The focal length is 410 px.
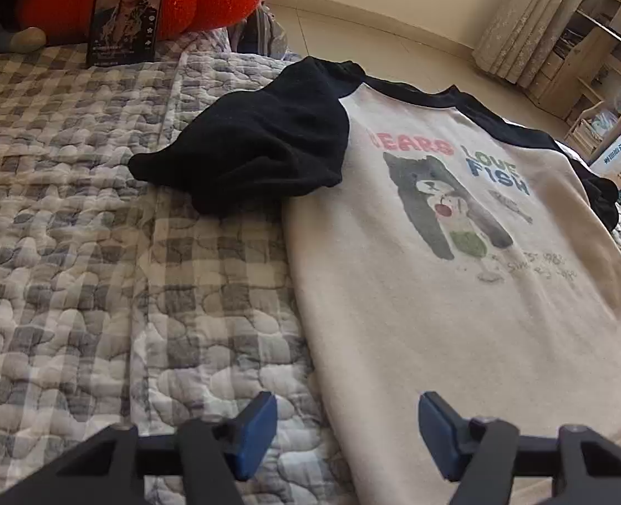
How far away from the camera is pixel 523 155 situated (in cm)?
43.9

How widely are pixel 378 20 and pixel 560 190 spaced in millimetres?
2134

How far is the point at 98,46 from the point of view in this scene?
1.181ft

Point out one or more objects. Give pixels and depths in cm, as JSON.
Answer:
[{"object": "cream shirt", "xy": [462, 299], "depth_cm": 26.0}, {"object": "phone", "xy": [129, 0], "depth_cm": 34.7}, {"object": "checked quilt", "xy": [46, 243], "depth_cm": 22.3}]

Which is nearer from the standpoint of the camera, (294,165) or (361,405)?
(361,405)

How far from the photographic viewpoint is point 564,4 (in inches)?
69.02

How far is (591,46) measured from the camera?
1.830 meters

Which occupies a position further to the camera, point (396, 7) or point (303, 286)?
point (396, 7)

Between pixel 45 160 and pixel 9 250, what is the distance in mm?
88

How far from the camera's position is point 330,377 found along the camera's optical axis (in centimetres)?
19.7

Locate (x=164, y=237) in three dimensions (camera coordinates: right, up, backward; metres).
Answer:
(-0.086, 0.010, -0.235)

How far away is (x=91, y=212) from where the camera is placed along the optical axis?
24.5 cm

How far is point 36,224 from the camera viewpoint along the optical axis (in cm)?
22.9

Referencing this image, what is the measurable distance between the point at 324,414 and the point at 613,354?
0.256 meters

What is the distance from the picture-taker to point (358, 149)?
0.347 metres

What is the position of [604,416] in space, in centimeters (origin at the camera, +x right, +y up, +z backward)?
(20.8, -11.1, -22.3)

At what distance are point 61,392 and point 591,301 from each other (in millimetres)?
393

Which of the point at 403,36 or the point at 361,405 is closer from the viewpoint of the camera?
the point at 361,405
